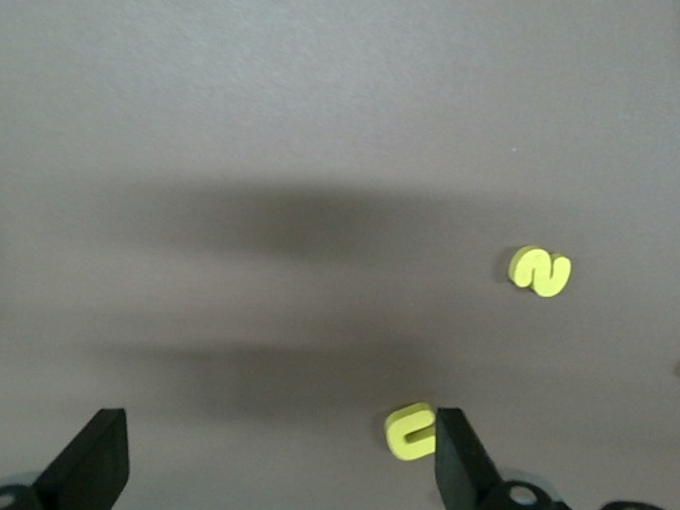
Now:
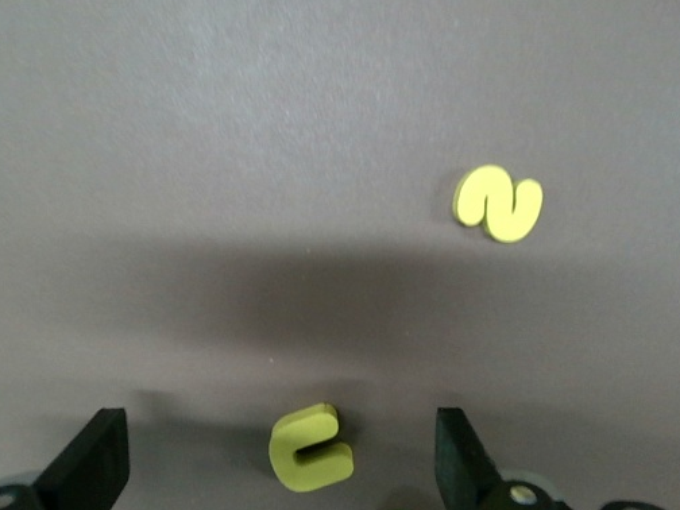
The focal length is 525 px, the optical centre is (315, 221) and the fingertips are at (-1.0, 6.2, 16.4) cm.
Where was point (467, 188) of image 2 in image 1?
[521, 263]
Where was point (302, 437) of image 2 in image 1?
[408, 426]
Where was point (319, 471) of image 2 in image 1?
[419, 447]
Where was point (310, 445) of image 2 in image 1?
[411, 430]
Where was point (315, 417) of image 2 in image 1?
[417, 413]
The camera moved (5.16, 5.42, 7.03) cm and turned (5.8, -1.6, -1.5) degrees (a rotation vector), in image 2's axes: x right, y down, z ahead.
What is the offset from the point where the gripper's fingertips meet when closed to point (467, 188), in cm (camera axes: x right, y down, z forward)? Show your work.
Same point in image 1: (521, 263)
Lens distortion: small
Corrected for the turn = (521, 263) rotated by (-5.8, 1.6, 1.5) degrees = (539, 324)
Shift in y = 324 - 188 = 136 px
Pixels from centre = 324 - 221 = 103 px
Depth = (focal length * move down - pixels from centre * move ahead) / shift = (525 * 5.42 - 103 * 7.03) / 136 = (2845.5 - 724.09) / 136 = 2121.41 / 136 = 15.6 cm
Right of the camera = (x - centre x) * depth / focal length = (467 - 315) * 15.6 / 525 = 4.5 cm
Down from the camera = (y - centre y) * depth / focal length = (188 - 221) * 15.6 / 525 = -1.0 cm
Offset = (right, down, depth) - fingertips = (4.5, -1.0, 15.6) - (-1.0, 6.2, 16.4) = (5.5, -7.2, -0.8) cm
If I closed now, would that point be between the fingertips? no
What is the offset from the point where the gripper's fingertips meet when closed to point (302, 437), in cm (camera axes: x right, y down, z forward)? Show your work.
Same point in image 1: (408, 426)
Lens distortion: small
Corrected for the turn = (408, 426) rotated by (-5.8, 1.6, 1.5) degrees = (422, 494)
Shift in x = 422 - 302 = 120 px
Pixels from centre = 422 - 315 = 107 px
Depth = (focal length * move right - pixels from centre * move ahead) / shift = (525 * 5.16 - 107 * 7.03) / 120 = (2709 - 752.21) / 120 = 1956.79 / 120 = 16.3 cm
Right of the camera = (x - centre x) * depth / focal length = (302 - 315) * 16.3 / 525 = -0.4 cm
Down from the camera = (y - centre y) * depth / focal length = (437 - 221) * 16.3 / 525 = 6.7 cm
Offset = (right, down, depth) - fingertips = (-0.4, 6.7, 16.3) - (-1.0, 6.2, 16.4) = (0.6, 0.5, -0.1) cm
If I closed now, would that point be between the fingertips? yes
